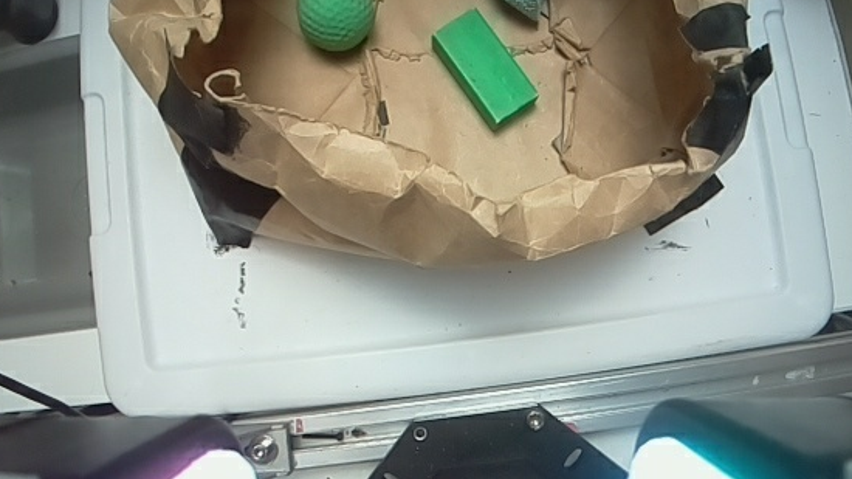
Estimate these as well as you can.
narrower than 1.7 centimetres, the green block? No
Could you estimate how far the white worktop is from the camera? 27.9 centimetres
Please, the length of the green block? 6.3 centimetres
Please identify which of the green ball and the brown paper nest is nearest the camera. The brown paper nest
